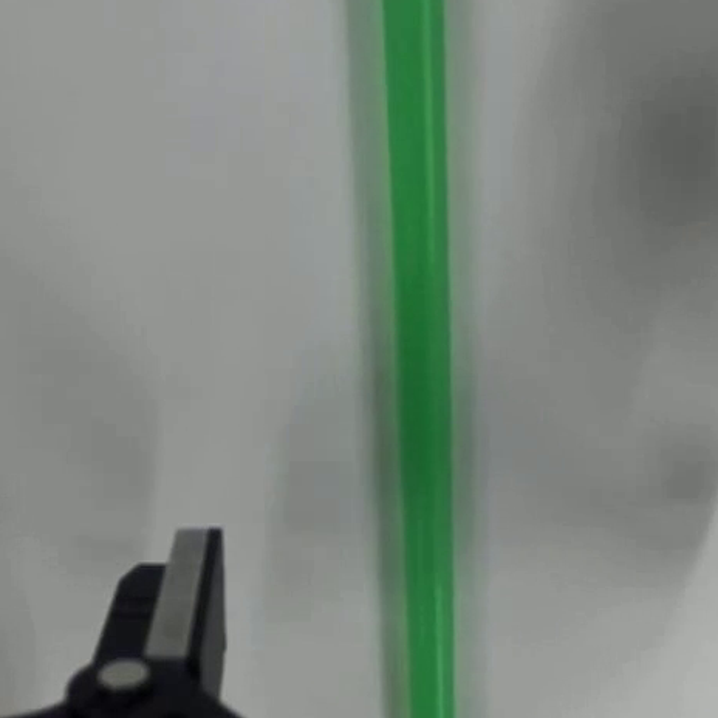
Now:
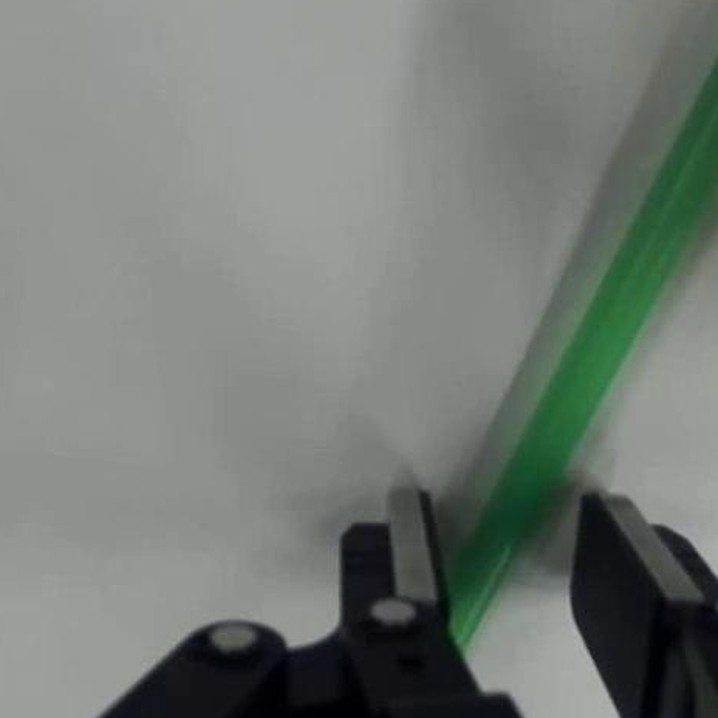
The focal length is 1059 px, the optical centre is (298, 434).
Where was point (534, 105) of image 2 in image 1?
[665, 121]
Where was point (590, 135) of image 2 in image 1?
[717, 151]
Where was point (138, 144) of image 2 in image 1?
[274, 145]
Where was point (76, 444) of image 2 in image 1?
[191, 436]
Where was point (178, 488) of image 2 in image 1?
[287, 482]
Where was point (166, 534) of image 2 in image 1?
[271, 526]
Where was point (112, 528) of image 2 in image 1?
[219, 519]
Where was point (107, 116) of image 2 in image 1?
[246, 117]
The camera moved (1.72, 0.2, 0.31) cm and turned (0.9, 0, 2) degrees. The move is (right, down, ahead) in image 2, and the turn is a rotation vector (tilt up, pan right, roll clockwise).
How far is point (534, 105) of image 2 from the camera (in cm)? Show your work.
Same point in image 1: (665, 121)
Lens distortion: small
Without the rotation = (665, 121) rotated by (-0.9, 0, -2) degrees = (653, 126)
Parallax in x = 653 − 534 = 119 px
Pixels from centre = 653 − 298 = 355 px
Depth = (focal length × move right − pixels from centre × move ahead) ÷ parallax = (1059 × 1.72 − 355 × 0.31) ÷ 119 = (1821.48 − 110.05) ÷ 119 = 1711.43 ÷ 119 = 14.4 cm
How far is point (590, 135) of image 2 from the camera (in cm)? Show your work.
Same point in image 1: (717, 151)
Lens distortion: small
Without the rotation = (717, 151) rotated by (-0.9, 0, -2) degrees = (705, 154)
Parallax in x = 705 − 590 = 115 px
Pixels from centre = 705 − 298 = 407 px
Depth = (focal length × move right − pixels from centre × move ahead) ÷ parallax = (1059 × 1.72 − 407 × 0.31) ÷ 115 = (1821.48 − 126.17) ÷ 115 = 1695.31 ÷ 115 = 14.7 cm
